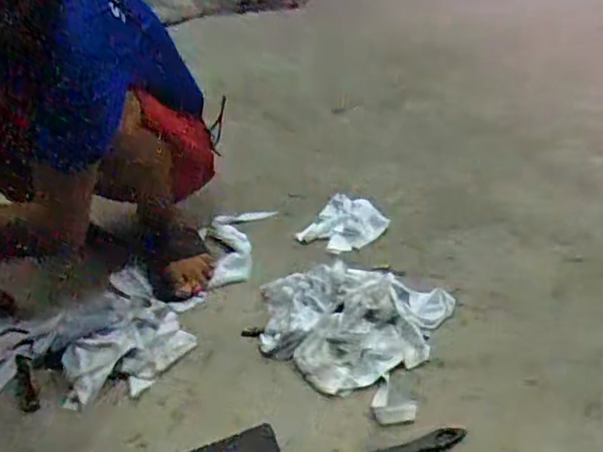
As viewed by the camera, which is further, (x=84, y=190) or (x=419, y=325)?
(x=84, y=190)

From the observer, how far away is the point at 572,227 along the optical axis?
46.73 inches

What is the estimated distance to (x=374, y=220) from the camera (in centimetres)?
129.1

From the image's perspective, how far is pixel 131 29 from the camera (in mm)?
1057

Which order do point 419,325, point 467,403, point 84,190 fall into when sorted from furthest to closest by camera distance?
point 84,190 > point 419,325 > point 467,403

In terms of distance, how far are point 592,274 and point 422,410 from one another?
46.7cm

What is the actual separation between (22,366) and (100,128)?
478 mm

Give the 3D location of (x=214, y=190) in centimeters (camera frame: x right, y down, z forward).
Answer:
(-21.3, -8.7, 145.1)

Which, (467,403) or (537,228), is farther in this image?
(537,228)

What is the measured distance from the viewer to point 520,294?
106.7cm

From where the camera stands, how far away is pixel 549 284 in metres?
1.091

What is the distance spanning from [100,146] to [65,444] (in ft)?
1.946

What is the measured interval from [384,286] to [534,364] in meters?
0.285

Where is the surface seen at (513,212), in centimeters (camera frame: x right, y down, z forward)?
(45.8, -2.8, 122.7)

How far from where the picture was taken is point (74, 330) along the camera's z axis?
1103 millimetres

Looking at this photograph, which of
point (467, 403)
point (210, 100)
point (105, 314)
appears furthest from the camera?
point (210, 100)

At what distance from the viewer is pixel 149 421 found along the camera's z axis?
3.098ft

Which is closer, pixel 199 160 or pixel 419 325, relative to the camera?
pixel 419 325

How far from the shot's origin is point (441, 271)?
1.224 m

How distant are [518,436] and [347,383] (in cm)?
26.5

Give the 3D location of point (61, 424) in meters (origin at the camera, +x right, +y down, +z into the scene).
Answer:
(-0.382, 0.318, 0.956)

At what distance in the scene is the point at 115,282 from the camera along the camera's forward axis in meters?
1.211

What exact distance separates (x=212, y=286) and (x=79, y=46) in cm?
51.1
